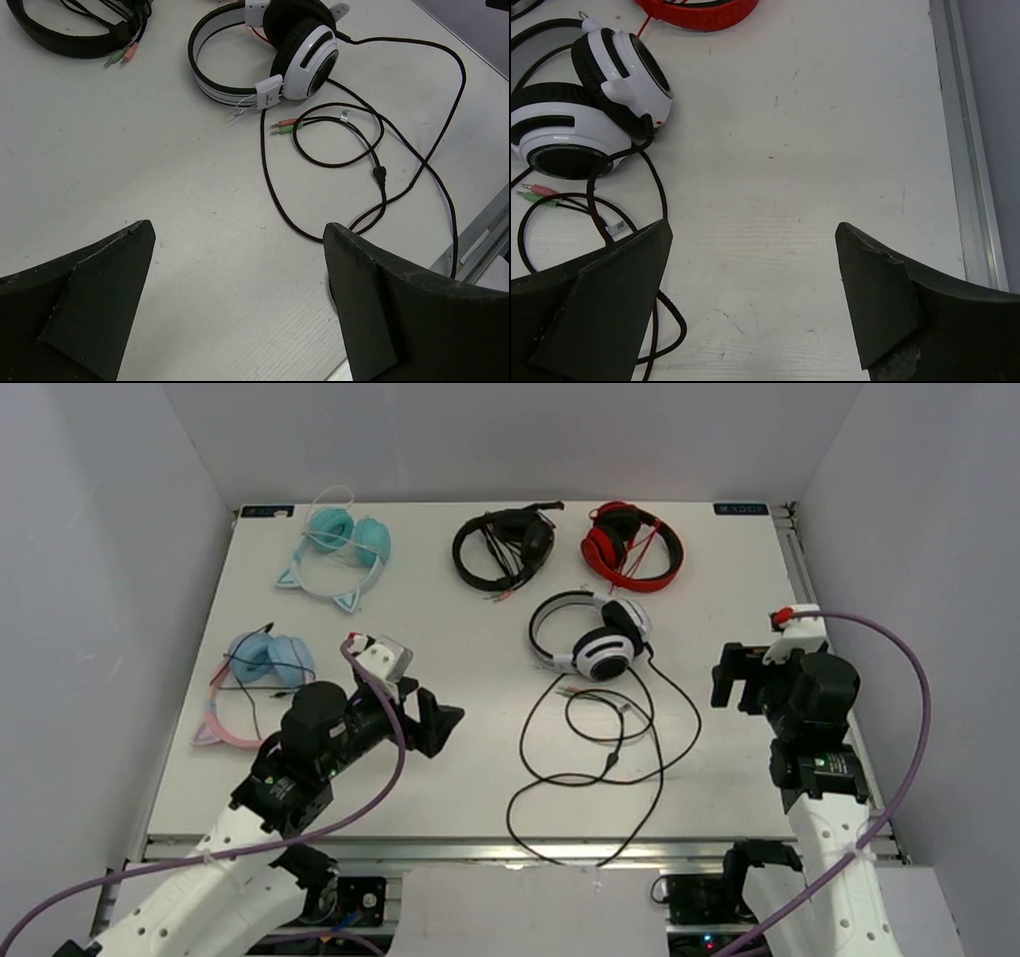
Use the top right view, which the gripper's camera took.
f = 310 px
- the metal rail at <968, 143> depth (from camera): 0.336 m
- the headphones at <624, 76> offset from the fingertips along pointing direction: 0.154 m
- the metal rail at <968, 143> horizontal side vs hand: right
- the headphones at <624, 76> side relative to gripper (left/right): left
